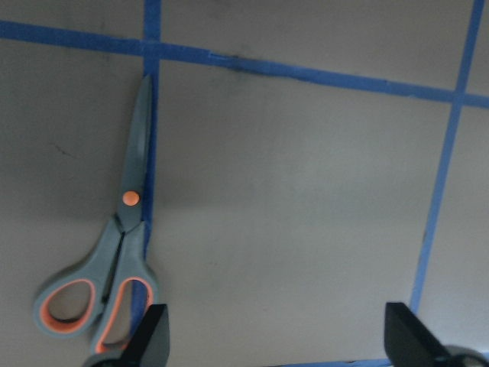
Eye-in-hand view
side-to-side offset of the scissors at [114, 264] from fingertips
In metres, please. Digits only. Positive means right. -0.103
